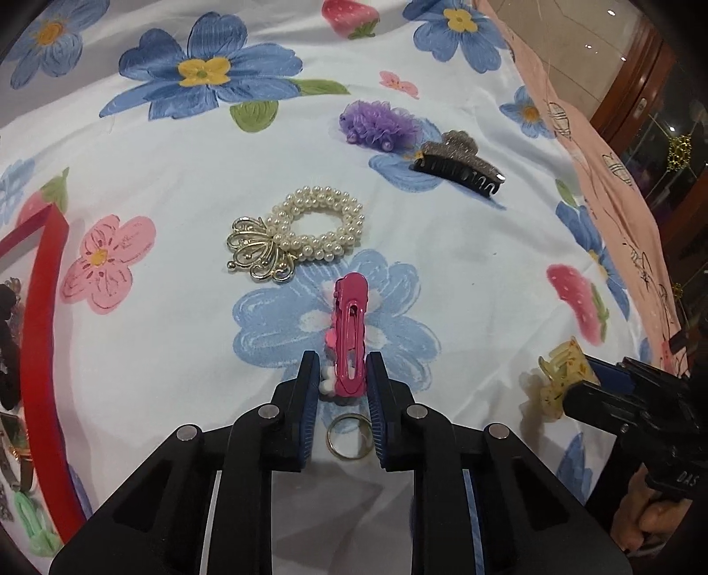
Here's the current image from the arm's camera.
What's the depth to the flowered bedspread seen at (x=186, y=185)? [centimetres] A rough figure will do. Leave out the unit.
16
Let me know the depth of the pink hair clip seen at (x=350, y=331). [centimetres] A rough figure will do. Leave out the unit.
13
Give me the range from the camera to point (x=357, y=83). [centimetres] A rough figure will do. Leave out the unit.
32
